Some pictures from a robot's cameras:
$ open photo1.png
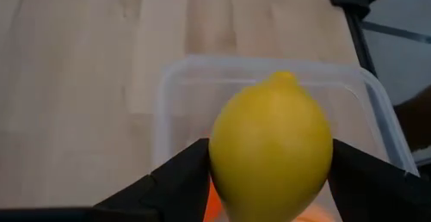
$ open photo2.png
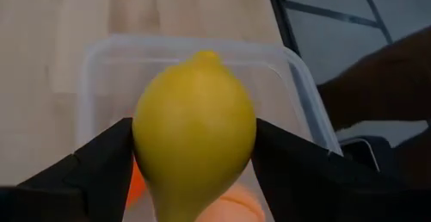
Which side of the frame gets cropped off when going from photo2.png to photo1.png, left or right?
right
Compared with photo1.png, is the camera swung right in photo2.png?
yes
